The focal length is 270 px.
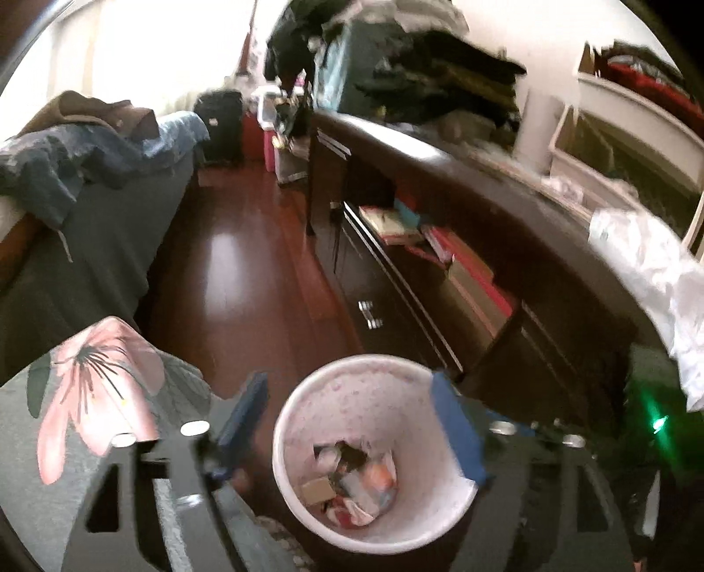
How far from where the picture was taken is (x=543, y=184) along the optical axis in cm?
31.1

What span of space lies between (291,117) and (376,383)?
1.448 m

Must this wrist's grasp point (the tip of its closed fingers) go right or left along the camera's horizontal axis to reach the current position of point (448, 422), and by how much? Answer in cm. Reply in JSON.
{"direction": "right", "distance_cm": 3.9}

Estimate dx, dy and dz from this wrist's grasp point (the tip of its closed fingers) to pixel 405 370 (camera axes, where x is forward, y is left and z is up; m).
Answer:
(0.179, -0.069, -0.048)

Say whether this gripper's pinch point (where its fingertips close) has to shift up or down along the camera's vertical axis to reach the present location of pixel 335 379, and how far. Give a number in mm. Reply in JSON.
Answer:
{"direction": "down", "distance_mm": 54}

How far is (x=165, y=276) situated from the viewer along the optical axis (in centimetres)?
99.7

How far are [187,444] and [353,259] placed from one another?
720mm

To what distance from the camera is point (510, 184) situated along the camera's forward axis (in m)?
0.275

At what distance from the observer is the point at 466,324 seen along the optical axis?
1.547ft

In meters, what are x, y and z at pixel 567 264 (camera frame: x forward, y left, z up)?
(0.195, -0.214, 0.036)

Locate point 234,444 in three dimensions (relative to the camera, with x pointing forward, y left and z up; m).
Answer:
(0.071, 0.036, -0.045)

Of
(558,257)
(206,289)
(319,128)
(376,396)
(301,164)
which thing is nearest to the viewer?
(558,257)

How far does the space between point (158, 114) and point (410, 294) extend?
9.560 feet

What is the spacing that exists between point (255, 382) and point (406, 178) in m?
0.451

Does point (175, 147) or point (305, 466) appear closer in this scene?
point (305, 466)

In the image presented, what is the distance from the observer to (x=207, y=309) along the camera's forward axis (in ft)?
3.028

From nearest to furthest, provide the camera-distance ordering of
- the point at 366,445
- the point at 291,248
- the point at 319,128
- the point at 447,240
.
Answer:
the point at 366,445
the point at 447,240
the point at 319,128
the point at 291,248

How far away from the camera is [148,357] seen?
0.223 m

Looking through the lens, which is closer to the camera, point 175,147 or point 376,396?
point 376,396

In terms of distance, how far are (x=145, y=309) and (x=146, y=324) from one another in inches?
3.41

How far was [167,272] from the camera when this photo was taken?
1.021 m

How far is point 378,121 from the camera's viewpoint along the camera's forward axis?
0.535 metres

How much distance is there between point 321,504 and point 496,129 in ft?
2.643

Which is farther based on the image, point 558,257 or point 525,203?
point 525,203

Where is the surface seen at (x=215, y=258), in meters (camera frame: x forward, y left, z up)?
(1.140, 0.617, 0.201)

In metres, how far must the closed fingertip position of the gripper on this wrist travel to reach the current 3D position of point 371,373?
0.198

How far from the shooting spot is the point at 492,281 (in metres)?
0.382
